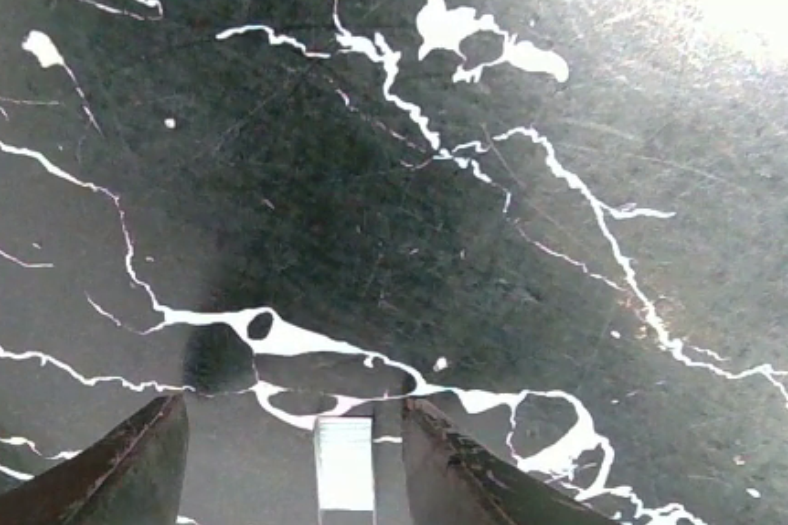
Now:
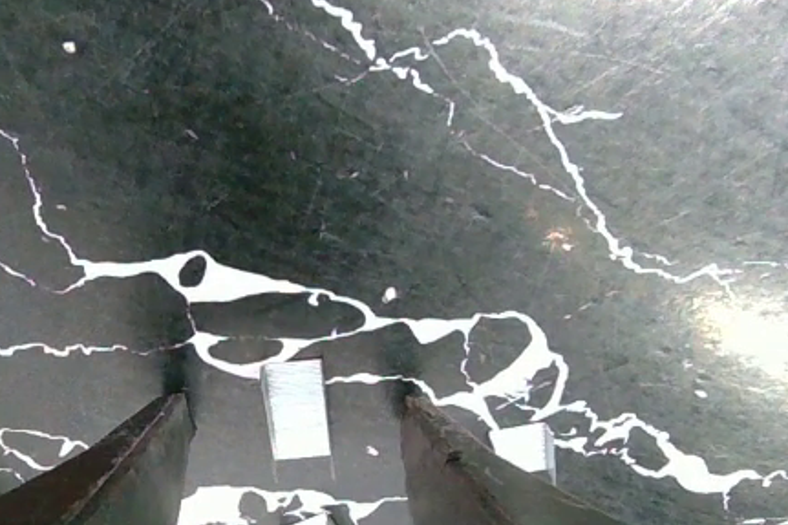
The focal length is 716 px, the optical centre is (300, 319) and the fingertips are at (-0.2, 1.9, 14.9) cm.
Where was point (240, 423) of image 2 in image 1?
[292, 470]
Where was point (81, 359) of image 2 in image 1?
[153, 395]
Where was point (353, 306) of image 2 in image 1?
[406, 371]
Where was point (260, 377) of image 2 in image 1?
[313, 429]
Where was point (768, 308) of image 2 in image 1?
out of view
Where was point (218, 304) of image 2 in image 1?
[280, 357]
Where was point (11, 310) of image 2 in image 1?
[98, 345]
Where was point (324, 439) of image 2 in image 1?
[369, 494]
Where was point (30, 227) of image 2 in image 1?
[121, 274]
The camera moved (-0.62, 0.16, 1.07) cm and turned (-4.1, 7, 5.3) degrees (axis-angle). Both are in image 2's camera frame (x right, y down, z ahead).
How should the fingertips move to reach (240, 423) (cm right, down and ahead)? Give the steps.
Same point in image 1: (292, 470)
Lens distortion: small
Without the rotation = (292, 470) rotated by (4.1, -7, -5.3) degrees = (216, 422)
Disparity in x = 216 - 240 = -24 px
Pixels from centre = 216 - 300 = -84 px
Depth = (focal length * move right - pixels from centre * move ahead) / disparity = (716 * (-0.62) - (-84) * 1.07) / (-24) = (-443.92 - (-89.88)) / (-24) = -354.04 / (-24) = 14.8 cm
Right of the camera = (x - centre x) * depth / focal length = (240 - 300) * 14.8 / 716 = -1.2 cm
Down from the camera = (y - centre y) * depth / focal length = (423 - 319) * 14.8 / 716 = 2.1 cm
Offset = (right, down, depth) - fingertips = (-1.2, 2.1, 14.8) - (-0.2, 1.9, 14.9) = (-1.0, 0.2, -0.1) cm
Between the fingers? yes
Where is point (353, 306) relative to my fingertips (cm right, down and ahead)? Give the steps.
Same point in image 1: (406, 371)
Lens distortion: small
Without the rotation = (406, 371) rotated by (4.1, -7, -5.3) degrees = (320, 314)
Disparity in x = 320 - 353 = -33 px
Pixels from centre = 320 - 300 = 20 px
Depth = (focal length * move right - pixels from centre * move ahead) / disparity = (716 * (-0.62) - 20 * 1.07) / (-33) = (-443.92 - 21.4) / (-33) = -465.32 / (-33) = 14.1 cm
Right of the camera = (x - centre x) * depth / focal length = (353 - 300) * 14.1 / 716 = 1.0 cm
Down from the camera = (y - centre y) * depth / focal length = (306 - 319) * 14.1 / 716 = -0.3 cm
Offset = (right, down, depth) - fingertips = (1.0, -0.3, 14.1) - (-0.2, 1.9, 14.9) = (1.2, -2.2, -0.8) cm
Between the fingers? no
